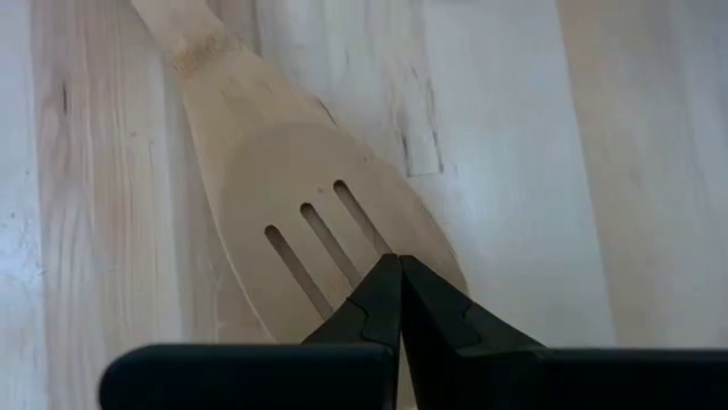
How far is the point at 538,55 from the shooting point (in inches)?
4.57

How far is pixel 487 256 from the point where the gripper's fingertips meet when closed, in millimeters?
27

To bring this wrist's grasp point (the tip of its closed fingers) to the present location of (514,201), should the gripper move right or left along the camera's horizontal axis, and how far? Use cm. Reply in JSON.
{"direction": "right", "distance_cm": 3.6}

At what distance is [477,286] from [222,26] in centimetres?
11.0

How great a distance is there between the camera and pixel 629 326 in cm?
10.9

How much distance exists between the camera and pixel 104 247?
118 millimetres

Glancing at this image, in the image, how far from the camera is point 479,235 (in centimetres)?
11.3

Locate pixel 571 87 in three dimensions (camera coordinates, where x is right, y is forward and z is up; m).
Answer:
(0.065, 0.115, 0.037)

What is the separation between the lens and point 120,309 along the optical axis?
11.6 cm

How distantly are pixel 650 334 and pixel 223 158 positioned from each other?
0.446 ft

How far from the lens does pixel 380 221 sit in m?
0.108

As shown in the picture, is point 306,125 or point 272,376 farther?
point 306,125

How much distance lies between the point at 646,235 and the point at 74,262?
179 millimetres

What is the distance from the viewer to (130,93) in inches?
4.77

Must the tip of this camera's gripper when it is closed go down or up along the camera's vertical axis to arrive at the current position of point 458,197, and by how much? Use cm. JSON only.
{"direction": "up", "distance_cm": 2.1}

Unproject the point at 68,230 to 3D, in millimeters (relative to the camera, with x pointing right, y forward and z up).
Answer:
(-96, 119, -8)

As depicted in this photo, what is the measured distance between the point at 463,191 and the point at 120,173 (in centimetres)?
11.0

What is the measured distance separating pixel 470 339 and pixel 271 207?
0.068 metres

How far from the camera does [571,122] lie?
114 millimetres

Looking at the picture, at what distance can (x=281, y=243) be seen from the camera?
0.108 m

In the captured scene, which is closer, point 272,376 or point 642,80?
point 272,376

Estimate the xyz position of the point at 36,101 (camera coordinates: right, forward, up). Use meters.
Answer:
(-0.109, 0.122, 0.035)

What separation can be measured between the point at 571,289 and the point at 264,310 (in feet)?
0.299

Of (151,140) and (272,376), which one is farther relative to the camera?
(151,140)

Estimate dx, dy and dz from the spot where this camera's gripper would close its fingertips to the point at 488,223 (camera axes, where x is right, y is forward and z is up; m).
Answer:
(0.027, 0.004, 0.013)
